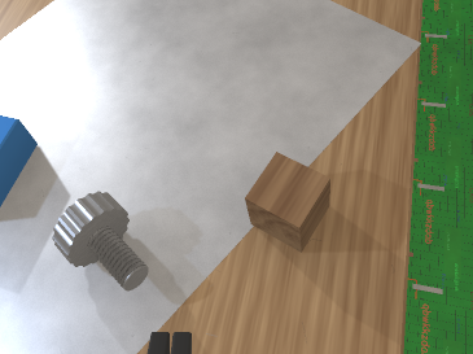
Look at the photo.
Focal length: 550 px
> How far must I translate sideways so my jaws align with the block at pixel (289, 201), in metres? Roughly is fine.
right by 0.06 m
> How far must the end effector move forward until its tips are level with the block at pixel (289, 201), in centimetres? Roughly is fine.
approximately 18 cm
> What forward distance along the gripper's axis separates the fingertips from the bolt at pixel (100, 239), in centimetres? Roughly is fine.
approximately 19 cm
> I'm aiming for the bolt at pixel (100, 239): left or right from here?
left
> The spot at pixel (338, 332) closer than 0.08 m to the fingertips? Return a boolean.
false
